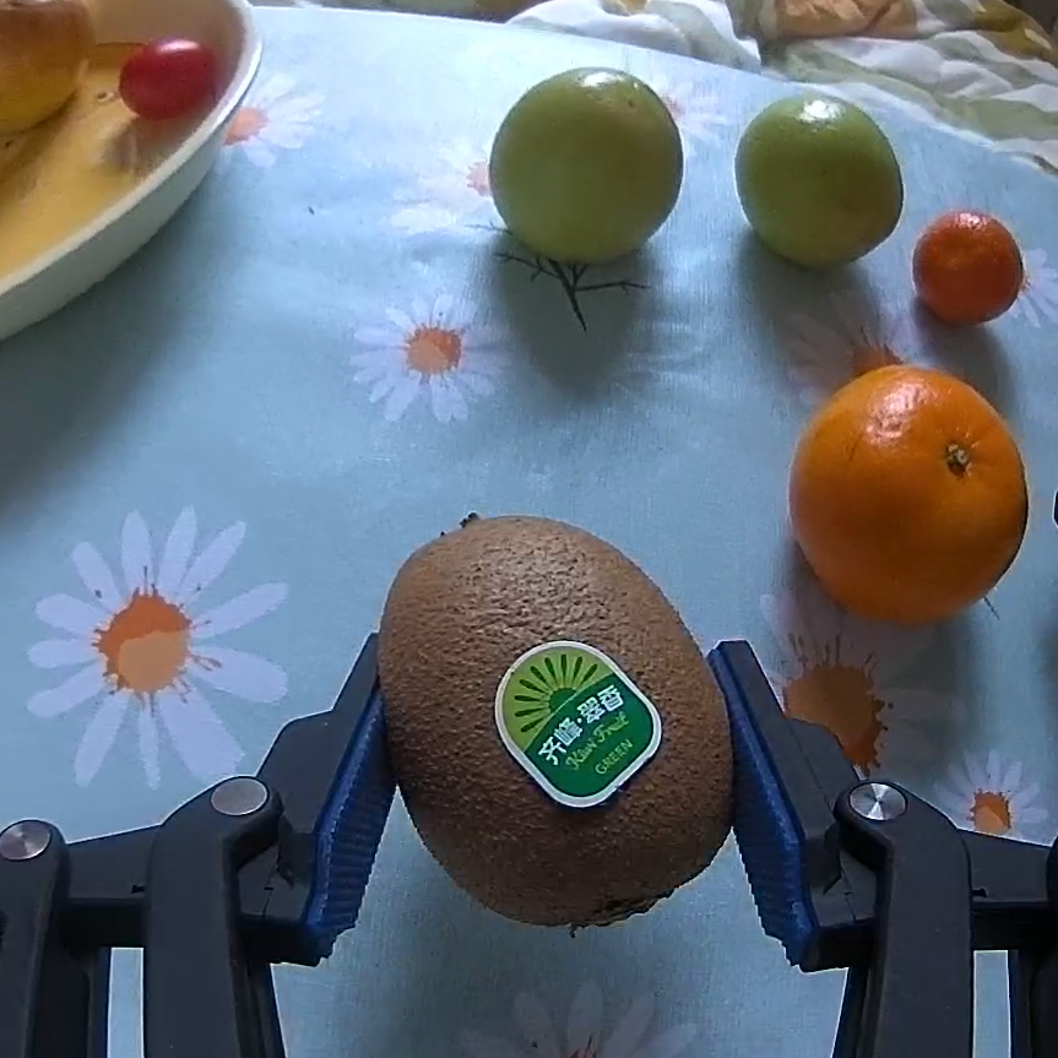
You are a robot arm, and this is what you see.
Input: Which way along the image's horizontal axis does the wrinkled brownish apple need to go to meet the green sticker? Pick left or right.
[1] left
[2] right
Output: 2
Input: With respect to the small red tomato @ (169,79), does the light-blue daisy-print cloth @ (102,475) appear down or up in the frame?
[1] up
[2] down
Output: 2
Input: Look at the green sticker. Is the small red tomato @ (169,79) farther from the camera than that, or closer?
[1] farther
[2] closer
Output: 1
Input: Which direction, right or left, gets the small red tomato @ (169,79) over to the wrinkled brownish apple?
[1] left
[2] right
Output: 1
